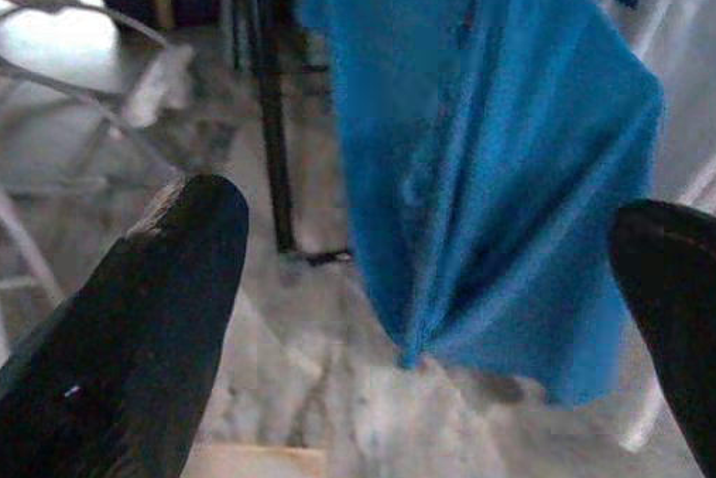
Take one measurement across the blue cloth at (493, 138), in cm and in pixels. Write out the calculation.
Actual size: about 32.4 cm
Endpoints: (346, 172), (660, 100)
Size in pixels = sqrt((660 - 346)^2 + (172 - 100)^2) = 322 px
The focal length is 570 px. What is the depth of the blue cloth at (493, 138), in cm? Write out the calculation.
Depth = focal length * actual size / size in pixels = 570 * 32.4 / 322 = 57.4 cm
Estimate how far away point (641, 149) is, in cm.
51.6
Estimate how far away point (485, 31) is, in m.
0.501
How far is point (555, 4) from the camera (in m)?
0.486
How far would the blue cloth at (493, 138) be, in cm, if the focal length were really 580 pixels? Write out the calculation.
Depth = focal length * actual size / size in pixels = 580 * 32.4 / 322 = 58.4 cm
